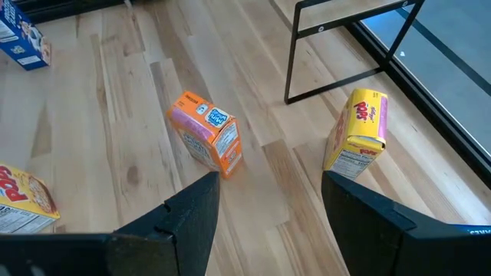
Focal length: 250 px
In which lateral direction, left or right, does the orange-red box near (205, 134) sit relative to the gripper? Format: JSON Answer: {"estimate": "left"}
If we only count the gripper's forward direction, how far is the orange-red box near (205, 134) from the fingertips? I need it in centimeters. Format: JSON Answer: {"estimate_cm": 15.5}
